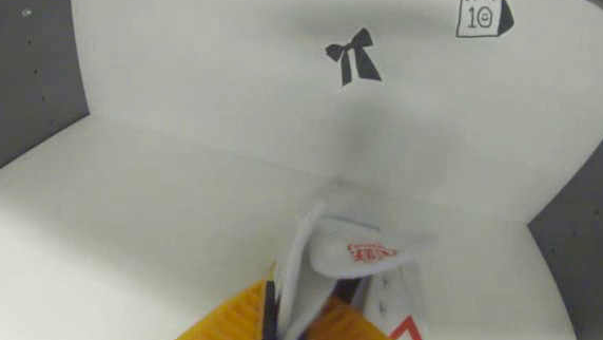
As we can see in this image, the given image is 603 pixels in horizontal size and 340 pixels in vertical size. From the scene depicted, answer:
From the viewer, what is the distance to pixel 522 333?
0.597 feet

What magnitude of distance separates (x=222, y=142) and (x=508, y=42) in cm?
25.0

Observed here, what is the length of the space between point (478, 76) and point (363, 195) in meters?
0.149

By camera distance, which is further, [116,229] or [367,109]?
[367,109]

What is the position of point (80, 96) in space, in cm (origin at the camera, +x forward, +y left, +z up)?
(27.9, 22.1, 8.1)

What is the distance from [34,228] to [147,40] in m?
0.185

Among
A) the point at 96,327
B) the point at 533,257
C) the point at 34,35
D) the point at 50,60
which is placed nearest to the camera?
the point at 96,327

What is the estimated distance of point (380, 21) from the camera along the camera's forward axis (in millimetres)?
195

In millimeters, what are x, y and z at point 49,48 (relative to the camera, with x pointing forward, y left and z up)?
(210, 215, 116)

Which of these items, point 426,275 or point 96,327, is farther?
point 426,275

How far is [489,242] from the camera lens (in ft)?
0.878

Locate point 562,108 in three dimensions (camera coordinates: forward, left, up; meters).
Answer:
(0.202, -0.207, 0.051)

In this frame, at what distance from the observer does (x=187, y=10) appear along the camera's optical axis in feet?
0.687

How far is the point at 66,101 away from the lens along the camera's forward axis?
0.859 ft

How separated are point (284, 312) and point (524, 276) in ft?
0.800

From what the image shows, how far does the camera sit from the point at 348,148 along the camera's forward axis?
27.4cm

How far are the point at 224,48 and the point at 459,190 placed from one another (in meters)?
0.241

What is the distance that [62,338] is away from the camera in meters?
0.120

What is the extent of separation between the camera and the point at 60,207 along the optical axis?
198mm

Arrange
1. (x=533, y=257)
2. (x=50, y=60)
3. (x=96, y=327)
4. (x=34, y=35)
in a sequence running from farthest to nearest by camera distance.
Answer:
(x=533, y=257) → (x=50, y=60) → (x=34, y=35) → (x=96, y=327)

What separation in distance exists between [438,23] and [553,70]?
0.328 ft

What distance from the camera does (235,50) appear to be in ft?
0.749
